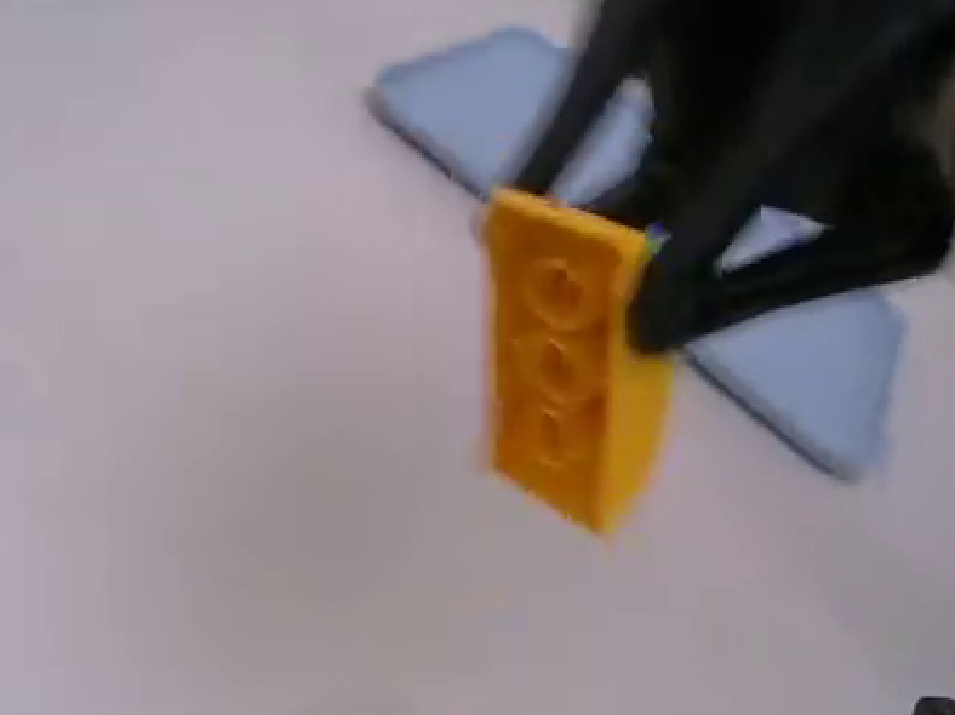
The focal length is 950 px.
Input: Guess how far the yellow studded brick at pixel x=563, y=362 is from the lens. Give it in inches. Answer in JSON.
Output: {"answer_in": 7.0}
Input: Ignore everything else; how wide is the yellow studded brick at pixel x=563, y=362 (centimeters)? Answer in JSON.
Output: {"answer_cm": 3.4}
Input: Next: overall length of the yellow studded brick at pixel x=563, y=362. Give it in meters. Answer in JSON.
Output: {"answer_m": 0.063}
